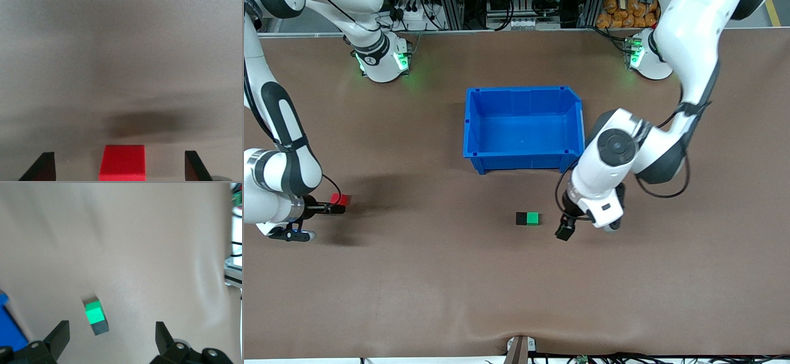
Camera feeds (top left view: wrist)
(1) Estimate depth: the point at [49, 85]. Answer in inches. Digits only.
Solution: 7.0
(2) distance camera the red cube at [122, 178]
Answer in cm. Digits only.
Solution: 17.1
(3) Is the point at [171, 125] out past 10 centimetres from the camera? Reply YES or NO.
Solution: YES
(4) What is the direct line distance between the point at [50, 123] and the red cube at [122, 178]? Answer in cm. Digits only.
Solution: 7.5
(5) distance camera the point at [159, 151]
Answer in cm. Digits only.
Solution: 19.7
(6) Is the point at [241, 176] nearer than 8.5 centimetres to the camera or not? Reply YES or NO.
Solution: NO
